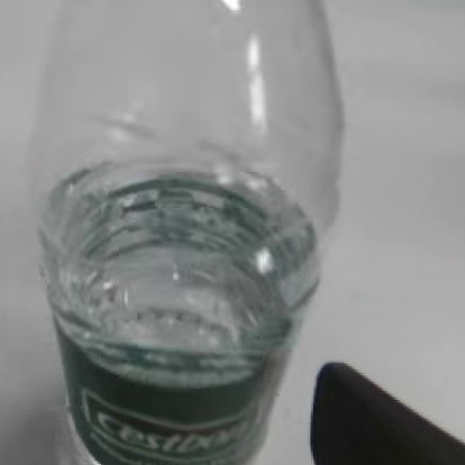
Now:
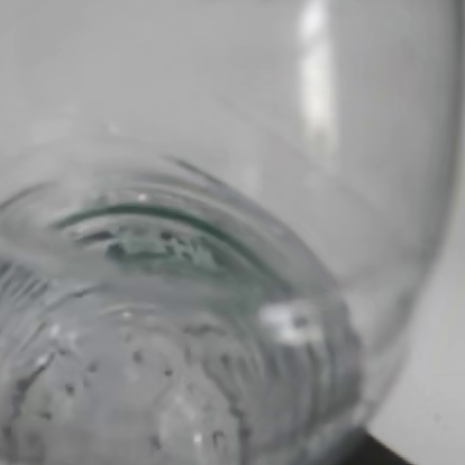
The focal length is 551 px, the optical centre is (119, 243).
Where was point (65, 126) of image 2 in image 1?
[89, 119]
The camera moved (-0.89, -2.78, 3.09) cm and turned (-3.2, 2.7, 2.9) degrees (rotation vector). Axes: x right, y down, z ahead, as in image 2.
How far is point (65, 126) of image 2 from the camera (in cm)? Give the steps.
Match in image 1: (89, 119)
Lens distortion: small
Corrected for the turn = (89, 119) rotated by (3.2, -2.7, -2.9) degrees = (55, 88)
Parallax in y = 88 - 126 = -38 px
Pixels from centre = 88 - 243 = -155 px
Depth = (focal length * move down - pixels from centre * move ahead) / parallax = (551 * (-2.78) - (-155) * 3.09) / (-38) = (-1531.78 - (-478.95)) / (-38) = -1052.83 / (-38) = 27.7 cm
